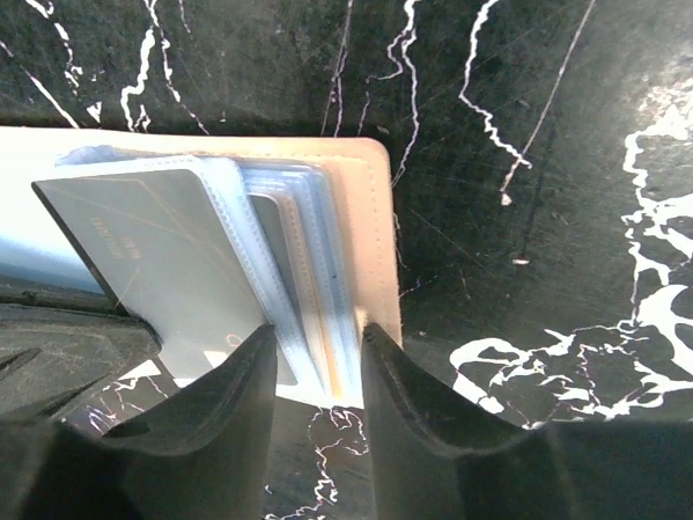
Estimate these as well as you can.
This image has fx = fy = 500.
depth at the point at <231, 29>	105 millimeters
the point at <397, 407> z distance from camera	84 millimeters
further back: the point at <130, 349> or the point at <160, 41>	the point at <130, 349>
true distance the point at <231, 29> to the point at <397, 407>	82 millimeters
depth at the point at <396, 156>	113 millimeters
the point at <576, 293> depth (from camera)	122 millimeters
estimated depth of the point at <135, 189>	118 millimeters
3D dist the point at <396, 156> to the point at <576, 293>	55 millimeters
